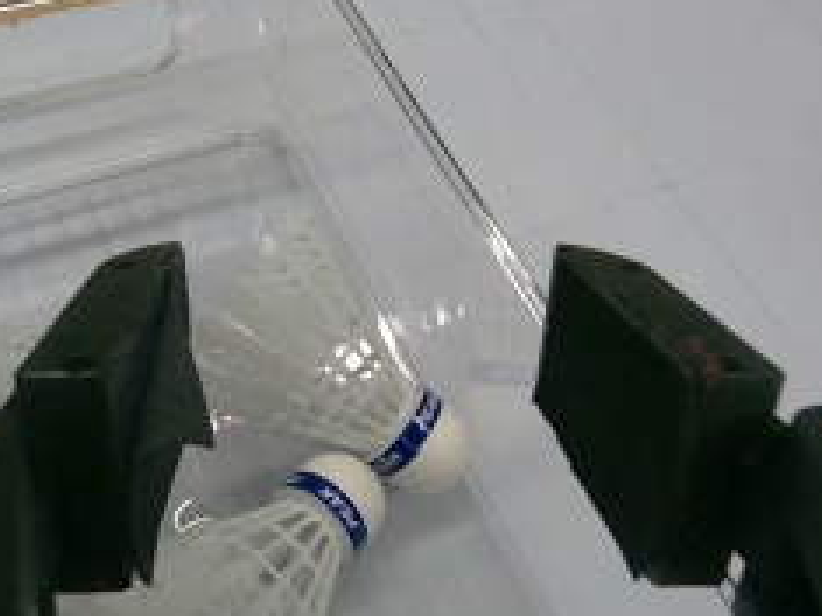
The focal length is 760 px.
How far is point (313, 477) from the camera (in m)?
0.18
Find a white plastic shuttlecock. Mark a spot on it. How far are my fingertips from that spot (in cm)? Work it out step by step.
Where the fingertips would meet: pixel (363, 321), depth ≈ 10.8 cm
White plastic shuttlecock: pixel (306, 372), depth ≈ 18.7 cm
Forward = object depth - fingertip depth = 18.7 - 10.8 = 7.9 cm
Right of the fingertips ≈ -1.1 cm
Down from the fingertips ≈ 0.9 cm
Straight-line distance = sqrt(forward^2 + right^2 + down^2) = sqrt(7.9^2 + (-1.1)^2 + 0.9^2) = 8.0 cm
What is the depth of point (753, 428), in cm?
8.1
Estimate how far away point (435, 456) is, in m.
0.19
